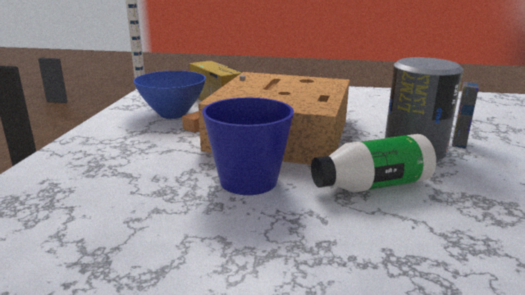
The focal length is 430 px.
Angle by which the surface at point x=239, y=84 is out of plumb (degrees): 89
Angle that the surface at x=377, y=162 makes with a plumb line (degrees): 31
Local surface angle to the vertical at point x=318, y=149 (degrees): 0
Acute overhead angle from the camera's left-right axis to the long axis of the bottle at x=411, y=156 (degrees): 18
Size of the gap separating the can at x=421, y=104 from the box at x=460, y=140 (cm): 2.0
